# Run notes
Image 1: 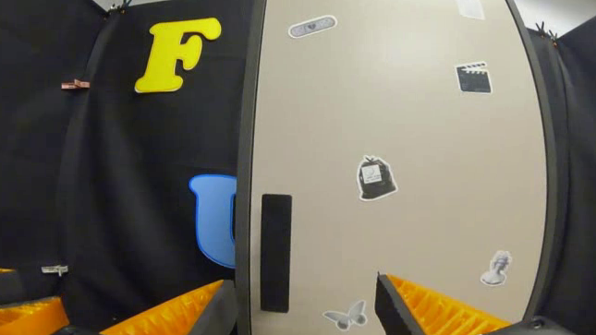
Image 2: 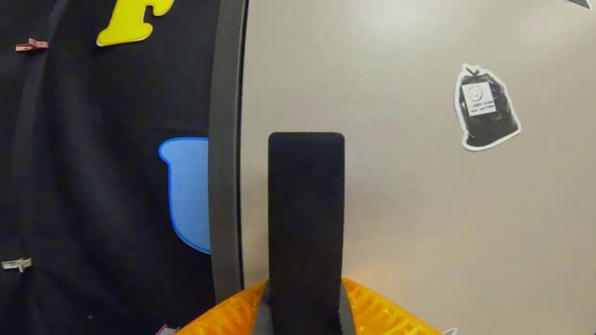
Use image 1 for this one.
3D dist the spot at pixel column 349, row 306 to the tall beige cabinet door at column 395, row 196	14.8 cm
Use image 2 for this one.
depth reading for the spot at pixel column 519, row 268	13.7 cm
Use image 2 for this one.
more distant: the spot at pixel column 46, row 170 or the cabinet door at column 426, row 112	the spot at pixel column 46, row 170
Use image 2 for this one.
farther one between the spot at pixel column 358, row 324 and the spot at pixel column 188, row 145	the spot at pixel column 188, row 145
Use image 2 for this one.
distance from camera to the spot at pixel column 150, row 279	62.3 cm
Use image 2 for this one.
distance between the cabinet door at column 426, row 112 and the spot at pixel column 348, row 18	7.1 cm
